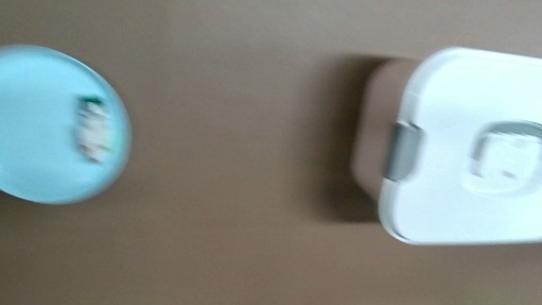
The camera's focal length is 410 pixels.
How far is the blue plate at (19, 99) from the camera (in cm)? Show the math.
Physical size ≈ 18.3 cm
Edge pixels: (10, 194), (65, 55)
Apparent size = √((65 − 10)² + (194 − 55)²) = 149 px
Distance from the camera = focal length × physical size ÷ apparent size = 410 × 18.3 ÷ 149 = 50.4 cm
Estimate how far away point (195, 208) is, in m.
0.593
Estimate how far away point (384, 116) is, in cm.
50.4
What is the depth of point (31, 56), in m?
0.463
